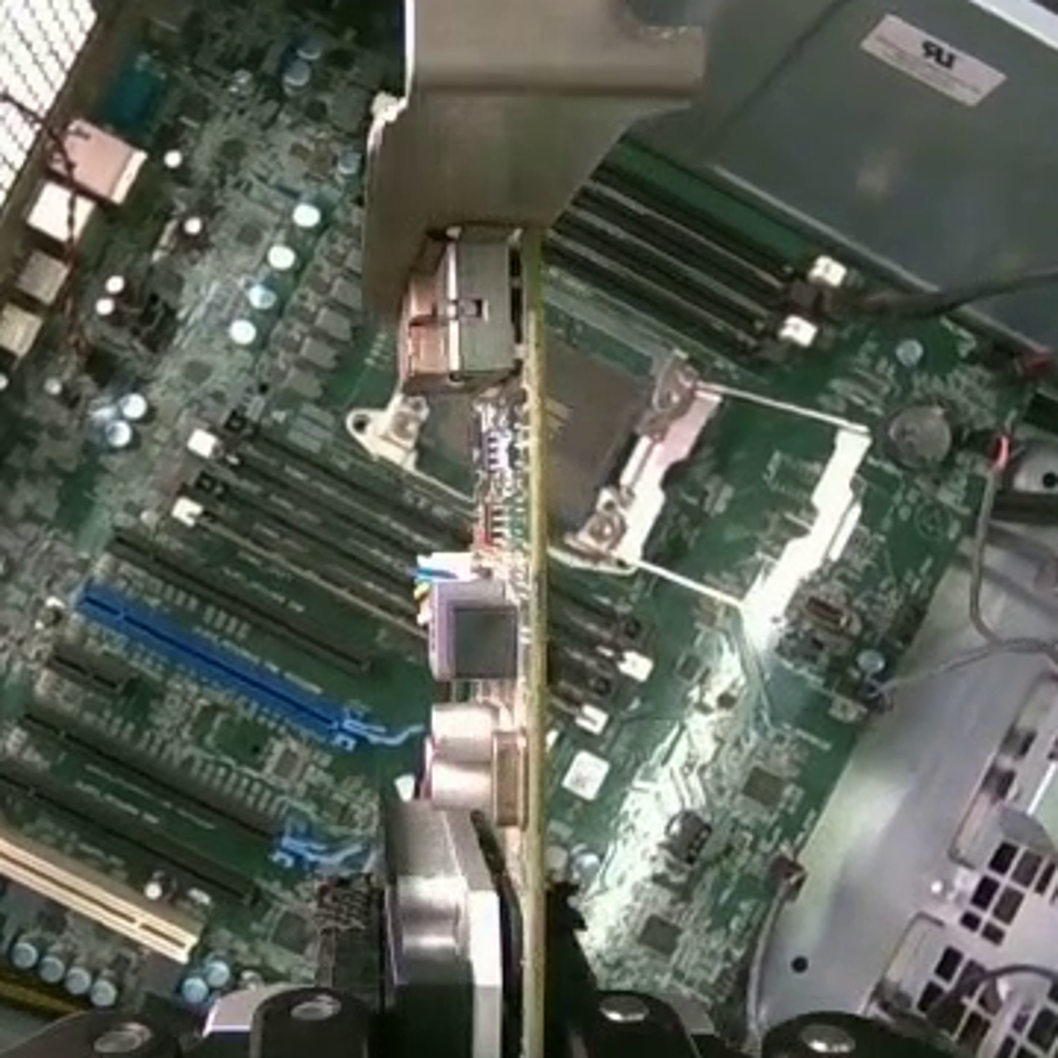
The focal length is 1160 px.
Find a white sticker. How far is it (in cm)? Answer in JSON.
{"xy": [930, 54], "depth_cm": 26.0}
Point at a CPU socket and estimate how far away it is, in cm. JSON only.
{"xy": [609, 462], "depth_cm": 36.8}
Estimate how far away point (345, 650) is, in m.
0.36
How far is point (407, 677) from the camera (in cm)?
36.9
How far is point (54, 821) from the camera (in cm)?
36.6
